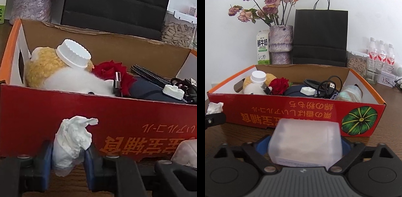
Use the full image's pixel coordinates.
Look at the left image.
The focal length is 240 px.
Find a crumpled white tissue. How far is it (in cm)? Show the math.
Position in the image: (73, 141)
Edge pixels: (62, 176), (80, 116)
Size in the image = √((80 - 62)² + (176 - 116)²) = 63 px
Physical size ≈ 3.7 cm
Distance = focal length × physical size / size in the image = 240 × 3.7 / 63 = 14.1 cm
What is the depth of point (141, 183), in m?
0.077
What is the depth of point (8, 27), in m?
0.577
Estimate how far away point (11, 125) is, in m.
0.177
